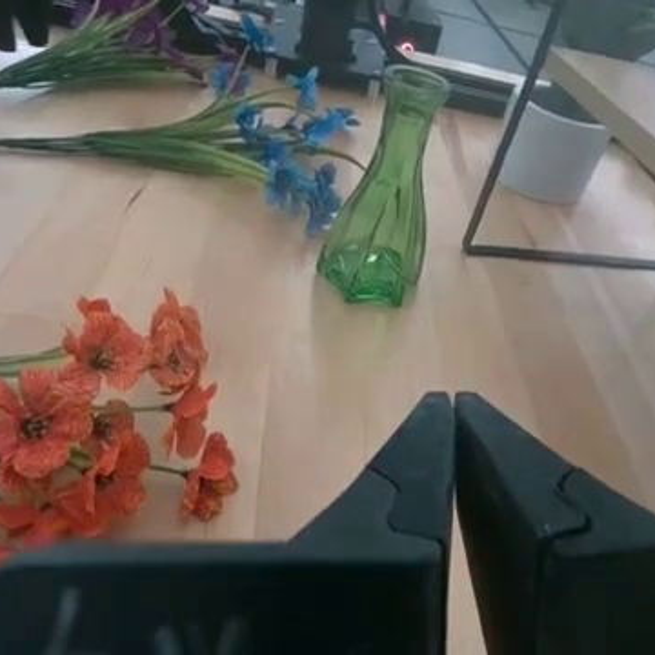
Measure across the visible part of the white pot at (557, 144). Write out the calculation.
Real size ≈ 7.2 cm
Edge pixels: (531, 197), (570, 119)
Size in the image = √((570 − 531)² + (197 − 119)²) = 87 px
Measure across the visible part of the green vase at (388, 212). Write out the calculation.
Real size ≈ 13.4 cm
Edge pixels: (357, 301), (437, 74)
Size in the image = √((437 − 357)² + (301 − 74)²) = 241 px
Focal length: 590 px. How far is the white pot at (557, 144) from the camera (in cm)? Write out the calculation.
Depth = focal length × real size ÷ size in the image = 590 × 7.2 ÷ 87 = 48.8 cm
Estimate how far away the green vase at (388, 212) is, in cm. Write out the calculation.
Depth = focal length × real size ÷ size in the image = 590 × 13.4 ÷ 241 = 32.8 cm
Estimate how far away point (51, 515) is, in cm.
19.6
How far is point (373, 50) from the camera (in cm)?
62.7
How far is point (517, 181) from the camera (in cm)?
52.1
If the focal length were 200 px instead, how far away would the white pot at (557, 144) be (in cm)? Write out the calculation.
Depth = focal length × real size ÷ size in the image = 200 × 7.2 ÷ 87 = 16.6 cm
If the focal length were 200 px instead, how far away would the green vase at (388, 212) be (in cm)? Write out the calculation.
Depth = focal length × real size ÷ size in the image = 200 × 13.4 ÷ 241 = 11.1 cm
